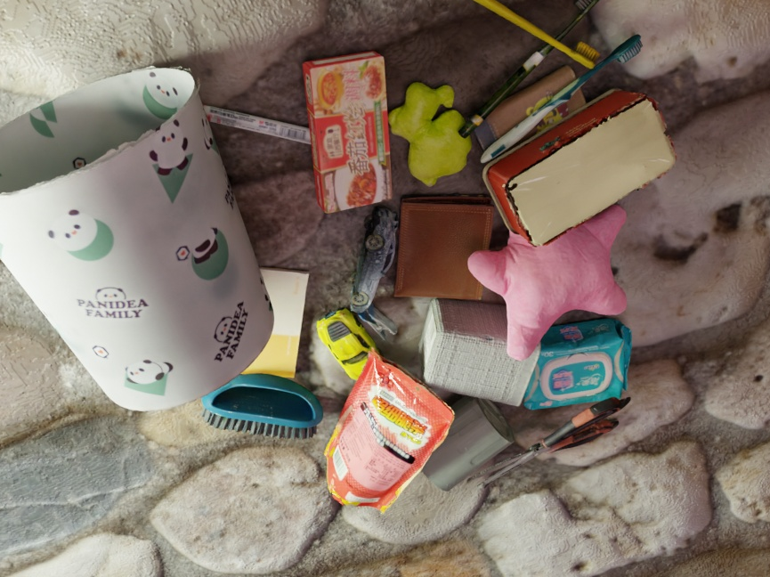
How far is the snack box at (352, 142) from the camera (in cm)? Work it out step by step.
Endpoints: (342, 56), (358, 207)
True size ≈ 15.0 cm
Size in pixels = √((358 - 342)² + (207 - 56)²) = 152 px
Focal length ≈ 820 px
Distance = focal length × true size / size in pixels = 820 × 15.0 / 152 = 80.9 cm
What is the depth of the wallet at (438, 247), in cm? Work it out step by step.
Endpoints: (443, 195), (443, 298)
True size ≈ 11.2 cm
Size in pixels = 298 - 195 = 103 px
Distance = focal length × true size / size in pixels = 820 × 11.2 / 103 = 89.2 cm
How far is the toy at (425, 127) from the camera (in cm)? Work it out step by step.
Endpoints: (411, 83), (454, 174)
True size ≈ 10.2 cm
Size in pixels = √((454 - 411)² + (174 - 83)²) = 101 px
Distance = focal length × true size / size in pixels = 820 × 10.2 / 101 = 82.8 cm
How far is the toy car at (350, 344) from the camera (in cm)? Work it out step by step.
Endpoints: (318, 320), (360, 375)
True size ≈ 8.0 cm
Size in pixels = √((360 - 318)² + (375 - 320)²) = 69 px
Distance = focal length × true size / size in pixels = 820 × 8.0 / 69 = 95.1 cm
